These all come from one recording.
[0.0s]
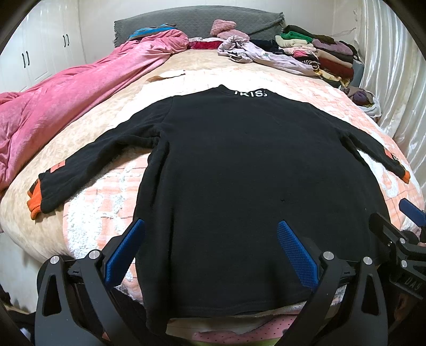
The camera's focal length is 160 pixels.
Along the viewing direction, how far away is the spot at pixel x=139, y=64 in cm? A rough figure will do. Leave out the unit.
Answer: 61
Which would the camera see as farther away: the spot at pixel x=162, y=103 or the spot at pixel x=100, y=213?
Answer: spot at pixel x=162, y=103
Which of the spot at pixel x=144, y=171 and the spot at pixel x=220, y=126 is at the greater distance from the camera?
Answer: spot at pixel x=220, y=126
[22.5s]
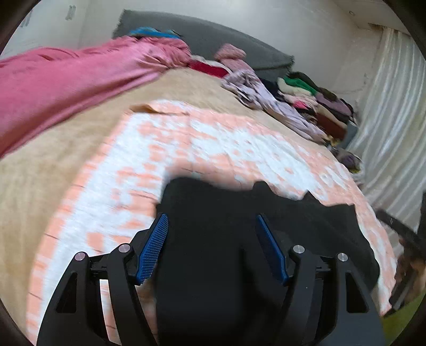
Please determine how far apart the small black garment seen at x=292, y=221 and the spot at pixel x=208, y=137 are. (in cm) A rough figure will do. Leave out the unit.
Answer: 24
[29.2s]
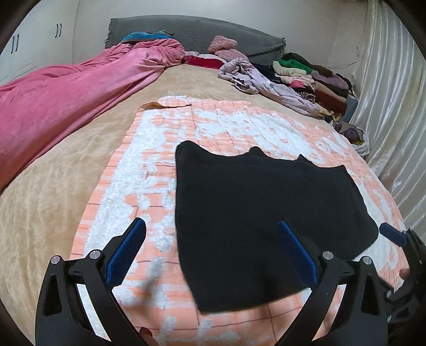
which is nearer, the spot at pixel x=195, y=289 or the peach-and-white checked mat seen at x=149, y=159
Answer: spot at pixel x=195, y=289
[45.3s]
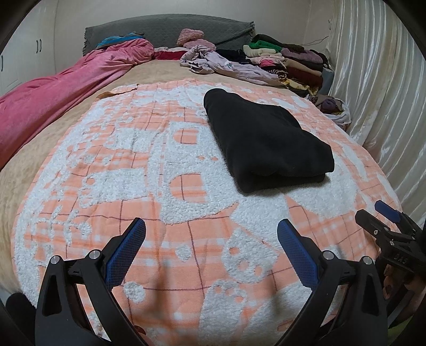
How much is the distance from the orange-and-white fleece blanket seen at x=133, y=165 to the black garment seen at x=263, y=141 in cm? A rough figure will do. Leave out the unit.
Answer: 19
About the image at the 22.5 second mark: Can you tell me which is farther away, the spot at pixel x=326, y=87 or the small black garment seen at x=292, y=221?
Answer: spot at pixel x=326, y=87
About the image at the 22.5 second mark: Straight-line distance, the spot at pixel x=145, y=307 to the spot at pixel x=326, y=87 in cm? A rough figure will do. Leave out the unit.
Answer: 276
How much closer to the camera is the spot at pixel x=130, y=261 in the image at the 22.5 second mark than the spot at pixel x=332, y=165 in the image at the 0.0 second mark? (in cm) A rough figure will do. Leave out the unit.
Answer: 16
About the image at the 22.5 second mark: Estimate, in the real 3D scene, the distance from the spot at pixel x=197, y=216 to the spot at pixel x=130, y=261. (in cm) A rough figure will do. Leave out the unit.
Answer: 11
